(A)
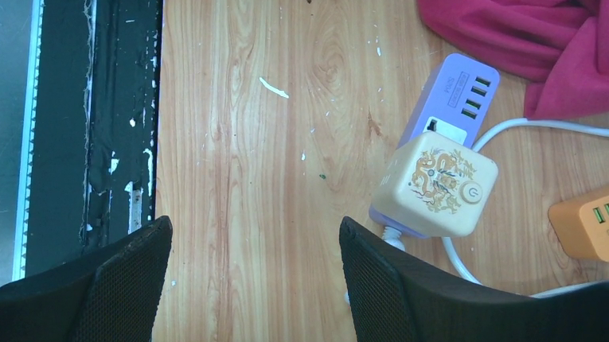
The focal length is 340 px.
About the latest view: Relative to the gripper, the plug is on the right.
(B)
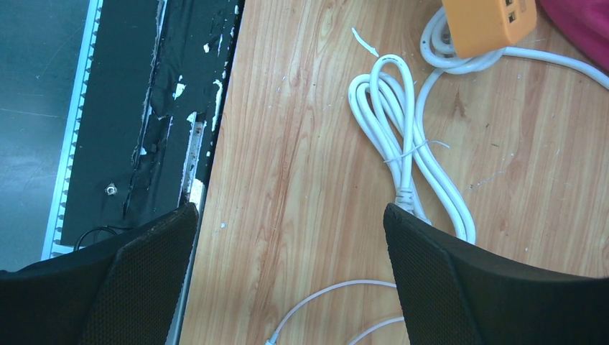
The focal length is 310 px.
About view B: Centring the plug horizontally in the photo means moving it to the left.
